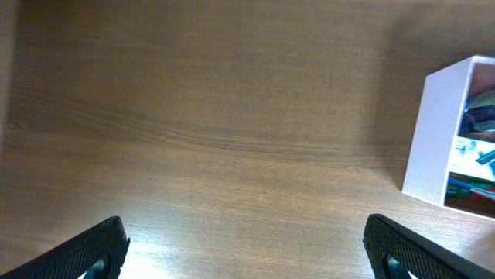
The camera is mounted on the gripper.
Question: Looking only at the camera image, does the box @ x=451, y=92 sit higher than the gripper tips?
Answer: Yes.

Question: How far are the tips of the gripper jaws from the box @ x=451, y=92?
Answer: Roughly 14.4 inches.

